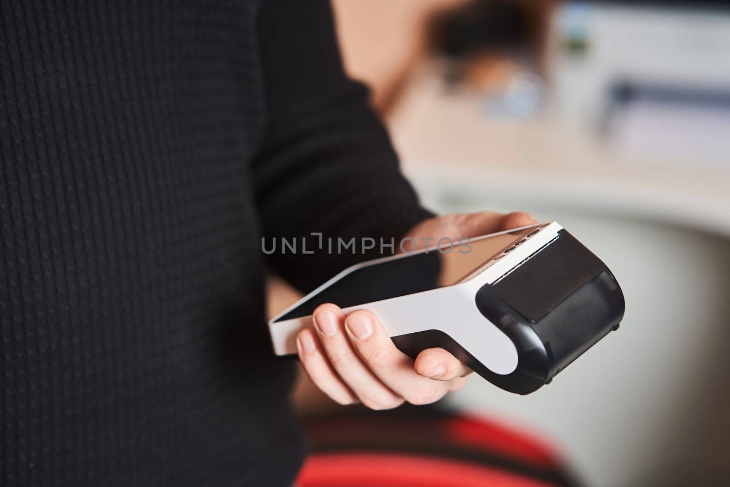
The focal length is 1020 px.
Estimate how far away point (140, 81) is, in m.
0.57
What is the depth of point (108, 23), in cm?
55.5
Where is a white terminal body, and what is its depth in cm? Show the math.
Location: (435, 307)
Edge pixels: (271, 332), (555, 237)
Apparent size = √((555 - 271)² + (332 - 237)²) = 299 px
True size ≈ 15.0 cm
Depth = focal length × true size / apparent size = 1020 × 15.0 / 299 = 51.2 cm
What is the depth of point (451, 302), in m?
0.50
